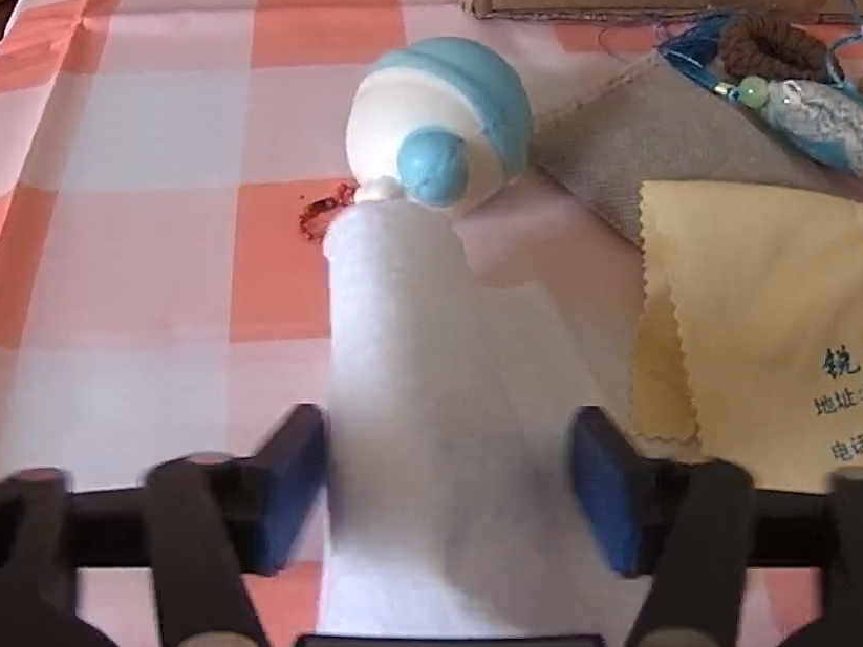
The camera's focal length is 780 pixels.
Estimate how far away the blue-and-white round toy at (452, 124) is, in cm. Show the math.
True size ~ 4.4 cm
Edge pixels: (351, 111), (528, 134)
Apparent size = sqrt((528 - 351)**2 + (134 - 111)**2) = 178 px
Distance = focal length * true size / apparent size = 780 * 4.4 / 178 = 19.3 cm
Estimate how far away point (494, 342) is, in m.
0.148
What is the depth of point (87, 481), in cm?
15.5
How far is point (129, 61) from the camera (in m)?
0.256
